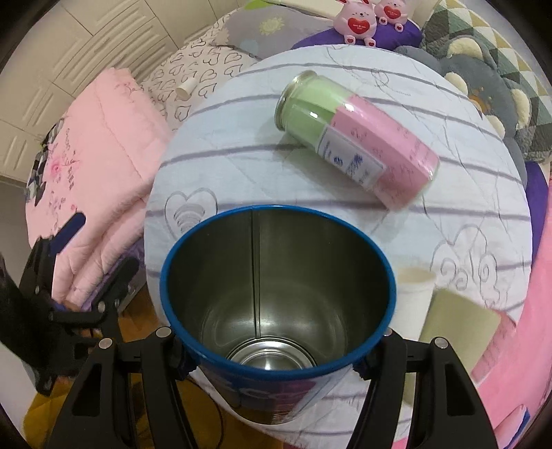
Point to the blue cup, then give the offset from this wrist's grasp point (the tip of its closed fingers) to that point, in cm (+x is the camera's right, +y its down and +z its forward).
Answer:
(276, 311), offset (0.2, 1.3, 0.4)

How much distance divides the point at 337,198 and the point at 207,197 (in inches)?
5.49

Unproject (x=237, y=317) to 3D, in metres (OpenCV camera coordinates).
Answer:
(-0.022, 0.053, 0.132)

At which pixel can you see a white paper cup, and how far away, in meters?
[414,294], 0.139 meters

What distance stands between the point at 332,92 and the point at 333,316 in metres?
0.18

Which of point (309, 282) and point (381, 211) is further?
point (381, 211)

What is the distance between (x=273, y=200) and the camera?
21.6 cm

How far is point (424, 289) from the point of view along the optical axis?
0.441 feet

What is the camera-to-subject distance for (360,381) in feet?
0.59

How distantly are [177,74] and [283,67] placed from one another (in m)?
0.96

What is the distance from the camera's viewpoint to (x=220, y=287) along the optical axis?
0.12m

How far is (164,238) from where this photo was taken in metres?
0.23

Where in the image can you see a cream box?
[459, 332]

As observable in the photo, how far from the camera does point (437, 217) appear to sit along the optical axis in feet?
0.62

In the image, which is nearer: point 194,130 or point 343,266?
point 343,266

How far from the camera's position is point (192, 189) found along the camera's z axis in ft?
0.76

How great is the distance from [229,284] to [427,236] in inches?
8.29

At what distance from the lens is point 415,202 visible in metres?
0.20

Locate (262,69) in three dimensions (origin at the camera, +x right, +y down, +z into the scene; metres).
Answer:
(-0.012, -0.241, 0.241)

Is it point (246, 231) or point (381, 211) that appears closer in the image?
point (246, 231)
